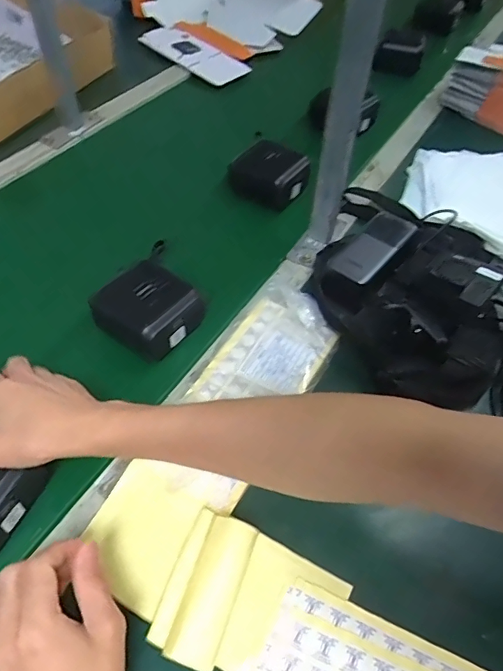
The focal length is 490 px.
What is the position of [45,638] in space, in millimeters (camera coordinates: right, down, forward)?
(-119, 175, 282)

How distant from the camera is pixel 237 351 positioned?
0.502 metres

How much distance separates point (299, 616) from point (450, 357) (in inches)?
10.94

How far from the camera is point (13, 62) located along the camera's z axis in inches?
35.16

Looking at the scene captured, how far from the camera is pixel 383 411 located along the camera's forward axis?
32.1 centimetres

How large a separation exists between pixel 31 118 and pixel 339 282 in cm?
58.4

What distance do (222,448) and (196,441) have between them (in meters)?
0.019

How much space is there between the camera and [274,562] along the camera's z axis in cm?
39.1

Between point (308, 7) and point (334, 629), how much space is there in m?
1.035

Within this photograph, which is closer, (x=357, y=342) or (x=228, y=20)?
(x=357, y=342)

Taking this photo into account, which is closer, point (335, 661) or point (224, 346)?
point (335, 661)

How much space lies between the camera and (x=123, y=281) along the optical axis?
1.644 ft

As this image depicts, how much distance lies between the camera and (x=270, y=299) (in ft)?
1.772

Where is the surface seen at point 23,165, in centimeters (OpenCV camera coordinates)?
(-33.7, -25.0, 72.1)

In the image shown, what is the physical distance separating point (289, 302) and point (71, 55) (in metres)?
0.686

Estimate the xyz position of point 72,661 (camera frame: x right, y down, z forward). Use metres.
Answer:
(-0.105, 0.190, 0.285)

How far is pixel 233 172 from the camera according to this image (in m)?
0.676

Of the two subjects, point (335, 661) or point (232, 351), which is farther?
point (232, 351)

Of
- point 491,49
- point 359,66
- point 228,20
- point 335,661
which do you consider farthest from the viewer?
point 228,20

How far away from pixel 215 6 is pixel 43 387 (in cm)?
100.0

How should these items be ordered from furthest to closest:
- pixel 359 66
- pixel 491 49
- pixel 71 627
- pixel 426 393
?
pixel 491 49 → pixel 426 393 → pixel 359 66 → pixel 71 627

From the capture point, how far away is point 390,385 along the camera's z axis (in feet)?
1.643

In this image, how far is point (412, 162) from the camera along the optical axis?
755 millimetres
